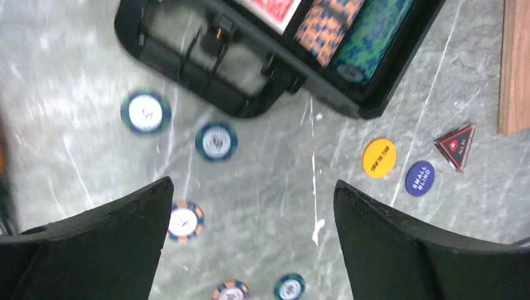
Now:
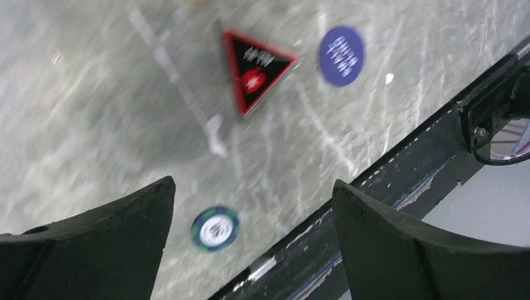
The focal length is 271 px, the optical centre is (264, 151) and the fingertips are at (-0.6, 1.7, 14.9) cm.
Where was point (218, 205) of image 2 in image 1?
[298, 273]
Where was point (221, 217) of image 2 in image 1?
[295, 282]
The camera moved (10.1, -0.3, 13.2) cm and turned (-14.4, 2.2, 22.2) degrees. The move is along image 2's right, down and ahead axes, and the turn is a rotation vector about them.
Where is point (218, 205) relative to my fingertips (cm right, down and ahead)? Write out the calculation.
In image 1: (298, 273)
Lens distortion: small
Corrected for the turn = (298, 273) rotated by (14.4, -2.2, -22.2) degrees = (314, 181)
Shift in x = 314 − 218 = 96 px
Pixels from centre = 314 − 264 = 50 px
Depth = (focal length × move right − pixels from centre × move ahead) ÷ shift = (271 × 10.1 − 50 × 13.2) ÷ 96 = (2737.1 − 660) ÷ 96 = 2077.1 ÷ 96 = 21.6 cm
Right of the camera = (x − centre x) × depth ÷ focal length = (218 − 264) × 21.6 ÷ 271 = -3.7 cm
Down from the camera = (y − centre y) × depth ÷ focal length = (205 − 151) × 21.6 ÷ 271 = 4.3 cm
From the fingertips = (right, down, depth) − fingertips = (-3.7, 4.3, 21.6) − (-0.6, 1.7, 14.9) = (-3.1, 2.6, 6.7) cm
Between the fingers? no
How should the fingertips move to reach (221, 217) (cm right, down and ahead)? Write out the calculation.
In image 1: (295, 282)
Lens distortion: small
Corrected for the turn = (295, 282) rotated by (14.4, -2.2, -22.2) degrees = (314, 189)
Shift in x = 314 − 221 = 93 px
Pixels from centre = 314 − 264 = 50 px
Depth = (focal length × move right − pixels from centre × move ahead) ÷ shift = (271 × 10.1 − 50 × 13.2) ÷ 93 = (2737.1 − 660) ÷ 93 = 2077.1 ÷ 93 = 22.3 cm
Right of the camera = (x − centre x) × depth ÷ focal length = (221 − 264) × 22.3 ÷ 271 = -3.5 cm
Down from the camera = (y − centre y) × depth ÷ focal length = (217 − 151) × 22.3 ÷ 271 = 5.4 cm
From the fingertips = (right, down, depth) − fingertips = (-3.5, 5.4, 22.3) − (-0.6, 1.7, 14.9) = (-2.9, 3.7, 7.4) cm
Between the fingers? no
